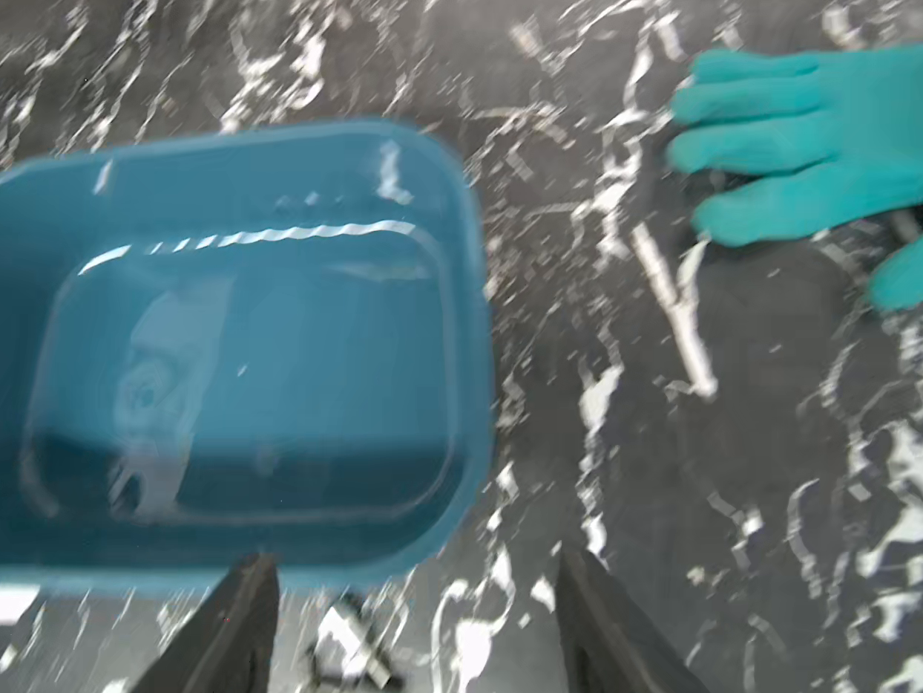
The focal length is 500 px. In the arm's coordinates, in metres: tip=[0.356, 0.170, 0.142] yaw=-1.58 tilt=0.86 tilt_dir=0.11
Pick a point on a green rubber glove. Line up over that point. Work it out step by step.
Green rubber glove: pixel (872, 131)
Where the gripper would land: (448, 549)
Gap right in the picture: about 0.192 m
Gap up in the picture: about 0.160 m
Picture right, in the arm's axes = (cos(yaw), sin(yaw)) = (cos(-1.58), sin(-1.58)) = (-0.009, -1.000)
Picture up, in the arm's axes = (-sin(yaw), cos(yaw)) = (1.000, -0.009)
Move = gap right * picture right + gap up * picture up = 0.192 * (-0.009, -1.000) + 0.160 * (1.000, -0.009) = (0.158, -0.193) m
Goal = tip + move = (0.356, 0.170) + (0.158, -0.193) = (0.514, -0.023) m
Distance to move = sqrt(0.158^2 + (-0.193)^2) = 0.249 m
Already lined up (within 0.02 m)? 0.249 >= 0.02, so no
